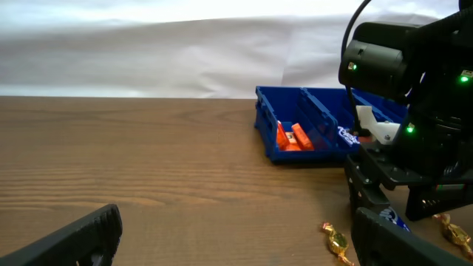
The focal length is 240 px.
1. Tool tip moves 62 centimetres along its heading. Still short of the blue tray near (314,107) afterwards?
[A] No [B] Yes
[A] No
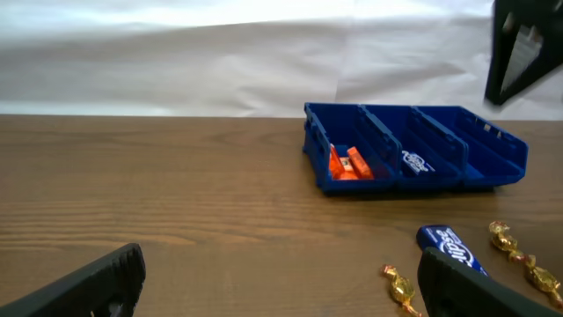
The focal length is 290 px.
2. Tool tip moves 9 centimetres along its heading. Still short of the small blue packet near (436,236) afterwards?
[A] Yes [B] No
[A] Yes
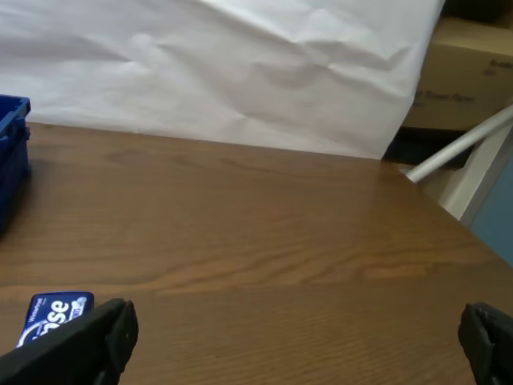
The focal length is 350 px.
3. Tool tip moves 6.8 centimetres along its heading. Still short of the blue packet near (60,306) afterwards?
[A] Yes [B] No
[A] Yes
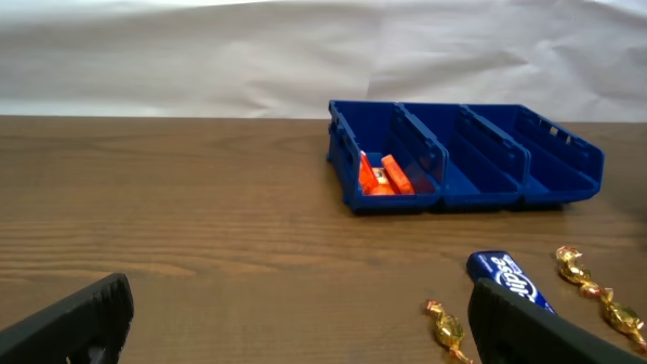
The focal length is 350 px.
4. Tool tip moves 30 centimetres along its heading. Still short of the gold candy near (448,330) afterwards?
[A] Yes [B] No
[B] No
